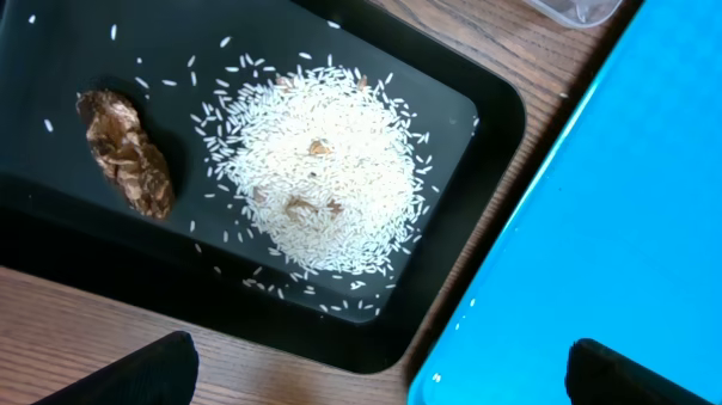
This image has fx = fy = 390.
What advance is still needed to bring the fingertips level with the black tray at (x=75, y=239)?
A. 6 centimeters B. 3 centimeters C. 1 centimeter D. 12 centimeters
D. 12 centimeters
Would you need to slide right to line up with the black tray at (x=75, y=239)?
A. No B. Yes
A. No
